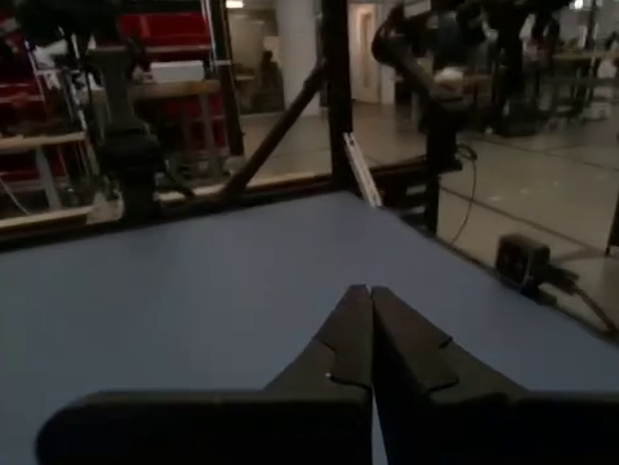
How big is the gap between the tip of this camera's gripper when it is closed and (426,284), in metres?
0.361

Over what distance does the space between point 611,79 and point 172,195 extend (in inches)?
209.77

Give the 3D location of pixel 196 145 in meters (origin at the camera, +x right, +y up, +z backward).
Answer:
(-0.895, 0.694, -3.407)

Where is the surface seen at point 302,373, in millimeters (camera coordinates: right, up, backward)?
(-1, -21, -63)

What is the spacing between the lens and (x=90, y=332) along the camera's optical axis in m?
0.425

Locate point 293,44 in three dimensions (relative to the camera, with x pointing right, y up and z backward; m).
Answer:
(-0.193, 2.324, -5.205)

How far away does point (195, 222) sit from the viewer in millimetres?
695

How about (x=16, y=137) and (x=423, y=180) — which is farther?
(x=16, y=137)

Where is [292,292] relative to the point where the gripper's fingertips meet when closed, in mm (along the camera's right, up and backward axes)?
(-36, -46, -353)

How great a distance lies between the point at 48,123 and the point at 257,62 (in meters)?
3.049

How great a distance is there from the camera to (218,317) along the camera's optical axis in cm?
43.0

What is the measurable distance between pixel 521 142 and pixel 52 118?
4491 mm

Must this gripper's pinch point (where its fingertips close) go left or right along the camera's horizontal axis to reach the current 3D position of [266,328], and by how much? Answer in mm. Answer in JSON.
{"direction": "left", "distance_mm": 58}

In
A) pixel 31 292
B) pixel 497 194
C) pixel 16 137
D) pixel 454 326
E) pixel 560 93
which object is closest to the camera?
pixel 454 326

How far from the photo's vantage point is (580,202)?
2.919 m

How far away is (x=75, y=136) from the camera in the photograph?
95.32 inches

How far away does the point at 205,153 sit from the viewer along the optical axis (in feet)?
11.242

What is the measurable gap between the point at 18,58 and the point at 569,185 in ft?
12.202

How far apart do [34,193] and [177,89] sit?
5.221 feet

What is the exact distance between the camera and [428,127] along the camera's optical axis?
85.1 cm

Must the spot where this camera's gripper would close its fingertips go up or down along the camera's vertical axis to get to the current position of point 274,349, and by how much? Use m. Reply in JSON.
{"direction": "down", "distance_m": 0.083}

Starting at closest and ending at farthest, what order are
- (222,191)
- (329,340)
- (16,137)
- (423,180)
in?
1. (329,340)
2. (222,191)
3. (423,180)
4. (16,137)

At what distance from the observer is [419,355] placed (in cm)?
6.7

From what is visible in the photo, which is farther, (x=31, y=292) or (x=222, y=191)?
(x=222, y=191)

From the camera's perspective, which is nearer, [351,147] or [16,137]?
[351,147]

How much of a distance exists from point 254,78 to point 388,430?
547.0cm

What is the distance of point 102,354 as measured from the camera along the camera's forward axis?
388 millimetres
